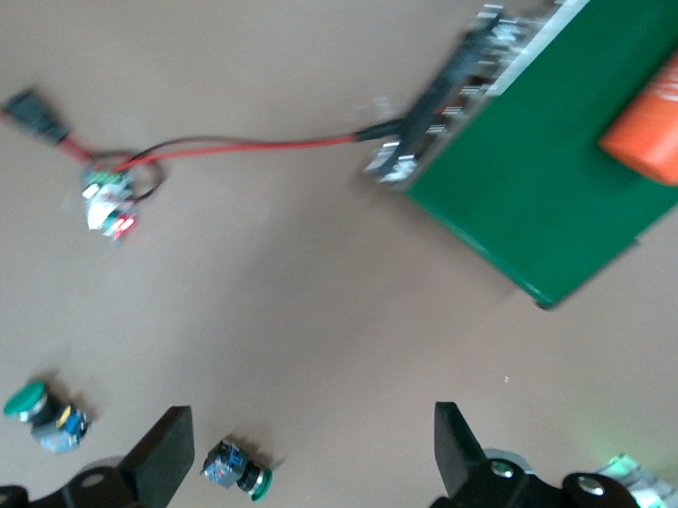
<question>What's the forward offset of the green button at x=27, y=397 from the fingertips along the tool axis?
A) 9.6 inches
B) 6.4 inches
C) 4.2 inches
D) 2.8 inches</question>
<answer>A</answer>
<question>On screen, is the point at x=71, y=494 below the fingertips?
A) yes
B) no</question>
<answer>A</answer>
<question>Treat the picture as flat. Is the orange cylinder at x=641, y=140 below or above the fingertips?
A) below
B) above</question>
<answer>B</answer>
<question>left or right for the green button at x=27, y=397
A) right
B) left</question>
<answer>B</answer>
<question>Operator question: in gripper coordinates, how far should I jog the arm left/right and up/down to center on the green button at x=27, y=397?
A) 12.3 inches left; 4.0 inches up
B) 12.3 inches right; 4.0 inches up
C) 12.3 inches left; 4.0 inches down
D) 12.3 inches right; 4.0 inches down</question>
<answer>C</answer>
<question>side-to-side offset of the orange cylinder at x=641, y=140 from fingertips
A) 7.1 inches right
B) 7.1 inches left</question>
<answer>A</answer>
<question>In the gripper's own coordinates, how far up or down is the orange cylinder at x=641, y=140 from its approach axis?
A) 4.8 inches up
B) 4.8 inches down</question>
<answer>A</answer>
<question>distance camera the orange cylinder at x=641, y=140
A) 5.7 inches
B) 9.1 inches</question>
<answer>B</answer>
